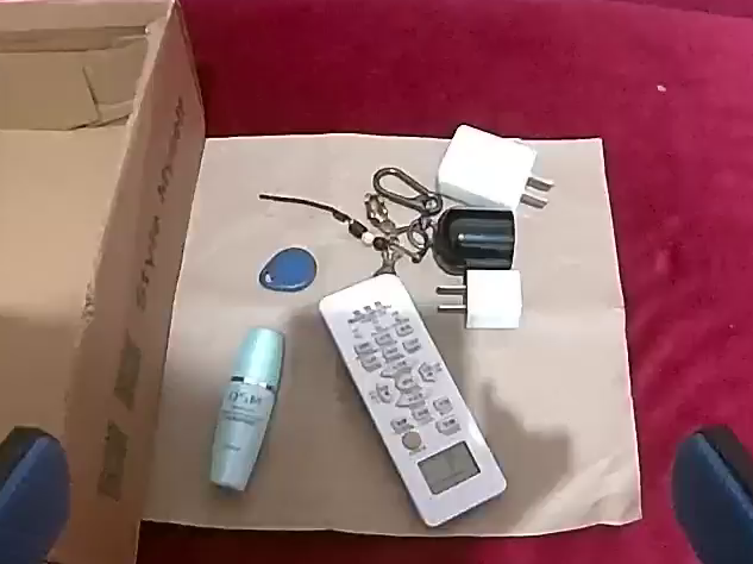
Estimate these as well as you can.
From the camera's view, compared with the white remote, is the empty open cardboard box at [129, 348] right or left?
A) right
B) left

B)

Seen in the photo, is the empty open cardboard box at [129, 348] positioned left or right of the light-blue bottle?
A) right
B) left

B)

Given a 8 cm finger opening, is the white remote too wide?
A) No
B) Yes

A)

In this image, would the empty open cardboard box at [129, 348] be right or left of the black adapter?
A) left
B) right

A)

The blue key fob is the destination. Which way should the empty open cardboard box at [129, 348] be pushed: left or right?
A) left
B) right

B)

